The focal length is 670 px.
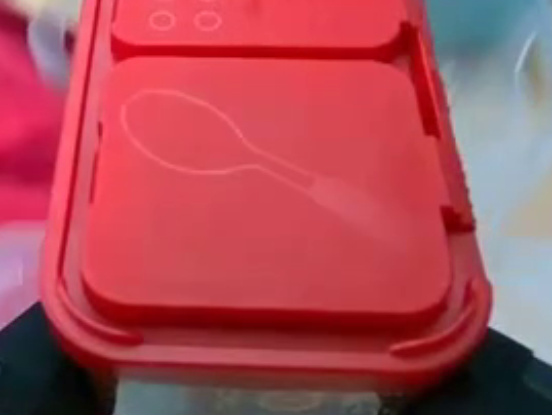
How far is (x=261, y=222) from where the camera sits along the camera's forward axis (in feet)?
0.231

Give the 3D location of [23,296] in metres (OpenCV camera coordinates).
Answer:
(-0.076, 0.027, 0.192)

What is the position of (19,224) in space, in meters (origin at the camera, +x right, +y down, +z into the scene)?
(-0.089, 0.006, 0.220)

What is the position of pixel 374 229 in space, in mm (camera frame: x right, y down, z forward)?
(10, 2, 72)

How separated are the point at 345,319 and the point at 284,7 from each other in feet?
0.137

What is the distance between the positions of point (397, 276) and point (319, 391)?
15 millimetres

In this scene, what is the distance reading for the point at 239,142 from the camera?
0.076 metres

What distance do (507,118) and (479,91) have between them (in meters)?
0.024

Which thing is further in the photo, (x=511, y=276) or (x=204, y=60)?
(x=511, y=276)

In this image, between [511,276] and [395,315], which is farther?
[511,276]

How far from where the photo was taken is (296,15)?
0.282 feet

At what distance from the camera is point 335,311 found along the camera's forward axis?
2.61 inches

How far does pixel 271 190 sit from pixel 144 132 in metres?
0.016

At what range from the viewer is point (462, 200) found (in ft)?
0.252

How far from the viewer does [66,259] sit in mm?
71

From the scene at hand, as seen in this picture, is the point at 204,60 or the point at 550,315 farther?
the point at 550,315

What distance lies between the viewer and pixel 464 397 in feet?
0.246

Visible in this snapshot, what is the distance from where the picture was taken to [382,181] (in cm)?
7.5

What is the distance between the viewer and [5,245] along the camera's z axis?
187 mm

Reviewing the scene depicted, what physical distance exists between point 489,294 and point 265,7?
0.043m

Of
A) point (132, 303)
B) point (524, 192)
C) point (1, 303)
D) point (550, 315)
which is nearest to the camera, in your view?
point (132, 303)

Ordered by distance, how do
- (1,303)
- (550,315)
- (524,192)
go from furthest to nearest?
(524,192)
(550,315)
(1,303)

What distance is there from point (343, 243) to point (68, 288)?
0.029 m
